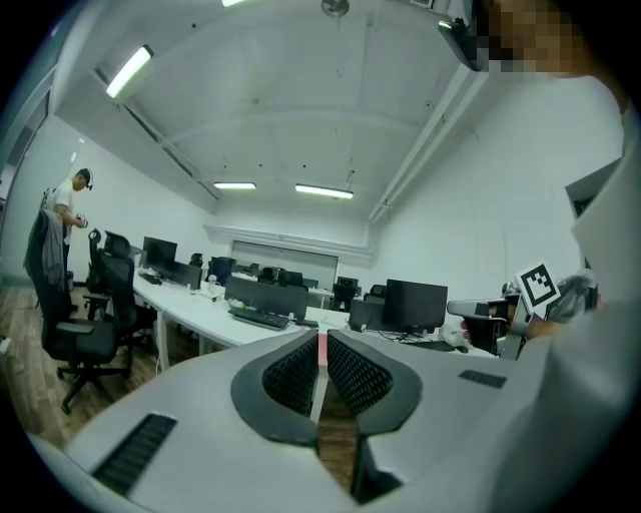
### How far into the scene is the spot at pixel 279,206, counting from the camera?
~4.47 meters

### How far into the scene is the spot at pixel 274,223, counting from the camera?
~4.42 meters

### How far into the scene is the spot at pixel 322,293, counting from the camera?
~3.67 meters

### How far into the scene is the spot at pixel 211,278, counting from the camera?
~1.57 meters

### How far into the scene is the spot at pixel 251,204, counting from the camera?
~4.53 meters

